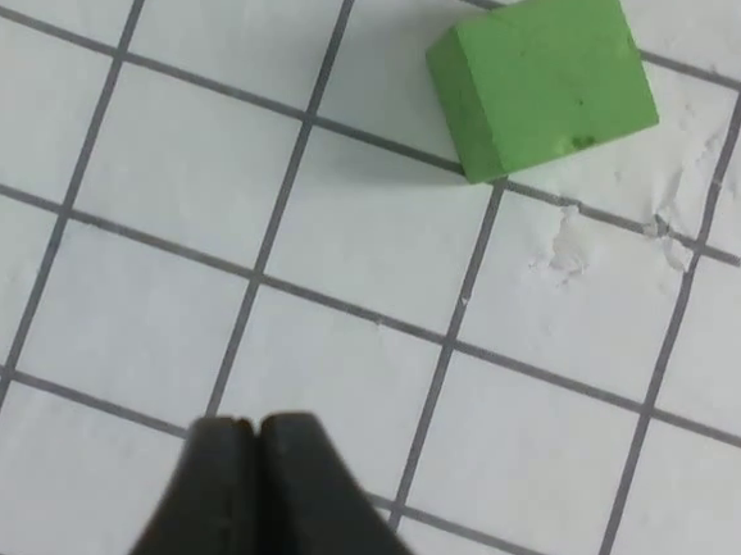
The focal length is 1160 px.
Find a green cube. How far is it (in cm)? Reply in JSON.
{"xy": [535, 64], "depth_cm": 24.8}
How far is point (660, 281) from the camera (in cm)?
28.0
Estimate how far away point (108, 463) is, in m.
0.275
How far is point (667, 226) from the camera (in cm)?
28.0
